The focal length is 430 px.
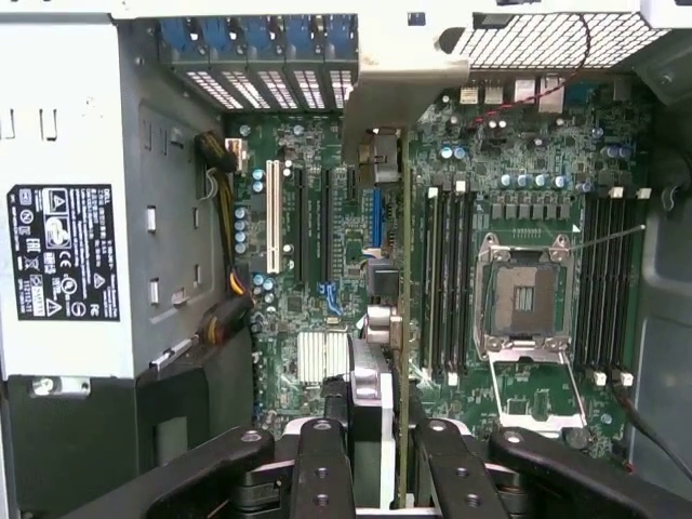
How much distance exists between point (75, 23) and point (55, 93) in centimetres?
3.2

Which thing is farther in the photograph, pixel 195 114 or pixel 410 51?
pixel 195 114

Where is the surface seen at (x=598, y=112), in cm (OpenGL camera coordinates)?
(19.4, 11.6, -32.2)

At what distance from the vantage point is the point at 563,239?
0.332 meters

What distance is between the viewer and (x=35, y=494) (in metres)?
0.210

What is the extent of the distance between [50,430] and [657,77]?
1.302 feet

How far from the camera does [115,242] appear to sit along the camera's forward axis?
19.8 cm

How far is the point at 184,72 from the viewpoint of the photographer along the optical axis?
237 mm

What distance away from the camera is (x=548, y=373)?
0.345m

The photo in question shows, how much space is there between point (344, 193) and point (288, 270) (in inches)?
3.01

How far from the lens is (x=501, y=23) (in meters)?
0.192

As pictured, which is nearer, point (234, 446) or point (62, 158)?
point (234, 446)

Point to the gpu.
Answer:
(400, 323)

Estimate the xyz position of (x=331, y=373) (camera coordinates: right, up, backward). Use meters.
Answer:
(-0.011, -0.088, -0.346)

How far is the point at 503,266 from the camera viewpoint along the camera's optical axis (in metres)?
0.334

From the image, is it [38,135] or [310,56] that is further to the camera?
[310,56]

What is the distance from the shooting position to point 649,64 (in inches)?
10.25

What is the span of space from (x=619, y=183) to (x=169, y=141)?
319mm
